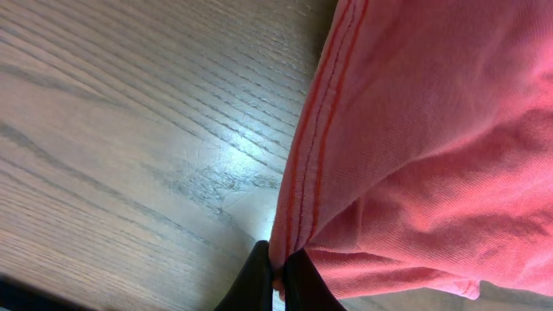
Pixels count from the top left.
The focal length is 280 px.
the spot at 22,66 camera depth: 180 millimeters
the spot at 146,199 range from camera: 206 millimeters
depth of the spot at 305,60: 162 millimeters
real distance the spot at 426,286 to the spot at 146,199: 208 millimeters
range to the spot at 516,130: 161 millimeters
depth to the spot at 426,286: 192 millimeters
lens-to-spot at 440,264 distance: 177 millimeters
